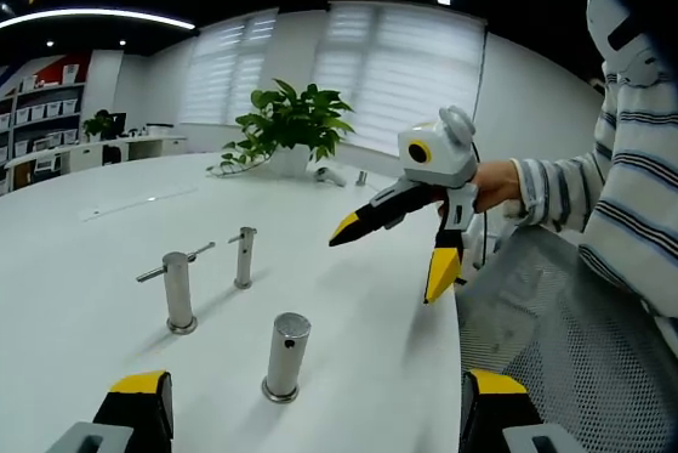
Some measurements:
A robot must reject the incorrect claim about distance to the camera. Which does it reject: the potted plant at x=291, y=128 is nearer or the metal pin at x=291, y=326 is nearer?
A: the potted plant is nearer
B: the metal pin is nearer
A

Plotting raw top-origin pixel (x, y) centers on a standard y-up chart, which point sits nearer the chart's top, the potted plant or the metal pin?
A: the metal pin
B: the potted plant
A

